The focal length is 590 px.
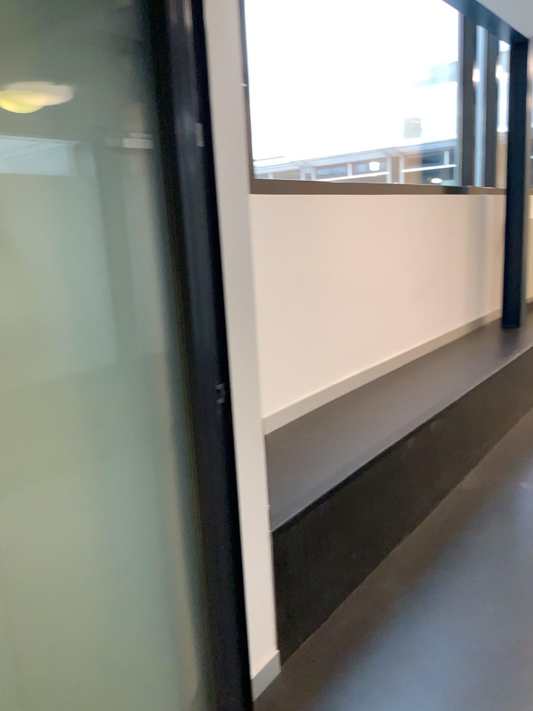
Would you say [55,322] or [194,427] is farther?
[194,427]

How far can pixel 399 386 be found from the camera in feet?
10.9

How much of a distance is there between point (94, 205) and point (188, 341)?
35 cm

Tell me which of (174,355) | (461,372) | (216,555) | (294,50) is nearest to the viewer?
(174,355)

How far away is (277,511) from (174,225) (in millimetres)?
1084

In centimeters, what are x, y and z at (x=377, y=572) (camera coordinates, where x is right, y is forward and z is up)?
(46, 240, -91)

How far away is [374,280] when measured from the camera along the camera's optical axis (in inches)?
137

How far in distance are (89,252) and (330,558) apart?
147 cm

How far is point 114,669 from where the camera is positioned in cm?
139

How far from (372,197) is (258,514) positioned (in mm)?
2128

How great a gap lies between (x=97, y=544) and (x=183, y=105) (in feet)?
3.20

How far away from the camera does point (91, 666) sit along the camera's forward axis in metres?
1.34

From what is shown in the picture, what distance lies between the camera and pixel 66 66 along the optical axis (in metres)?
1.16

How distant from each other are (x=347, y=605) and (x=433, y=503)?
0.94 m

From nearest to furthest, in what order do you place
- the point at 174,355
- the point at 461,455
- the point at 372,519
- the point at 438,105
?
the point at 174,355 → the point at 372,519 → the point at 461,455 → the point at 438,105

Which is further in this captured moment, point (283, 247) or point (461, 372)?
point (461, 372)

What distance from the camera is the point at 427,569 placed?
2398mm

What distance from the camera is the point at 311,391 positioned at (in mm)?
3004

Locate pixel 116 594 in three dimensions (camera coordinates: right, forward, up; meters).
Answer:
(-0.35, 1.37, -0.57)

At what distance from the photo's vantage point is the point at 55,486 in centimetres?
122

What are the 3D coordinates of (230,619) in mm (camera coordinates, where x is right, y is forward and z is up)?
(-89, 1506, -693)

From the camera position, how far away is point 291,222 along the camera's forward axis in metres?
2.74
